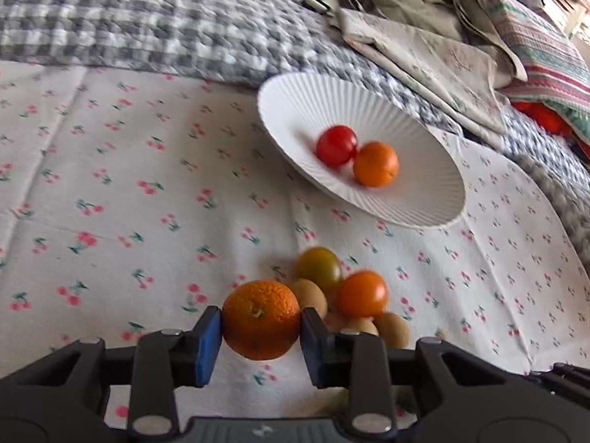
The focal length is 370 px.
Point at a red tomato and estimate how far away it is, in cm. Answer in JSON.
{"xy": [335, 145], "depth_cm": 31.4}
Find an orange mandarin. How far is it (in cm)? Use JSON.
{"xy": [261, 318], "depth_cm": 14.2}
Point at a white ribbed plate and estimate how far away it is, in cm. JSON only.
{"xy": [301, 105], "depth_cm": 35.3}
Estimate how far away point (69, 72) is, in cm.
31.8
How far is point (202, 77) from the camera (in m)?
0.36
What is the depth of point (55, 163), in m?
0.24
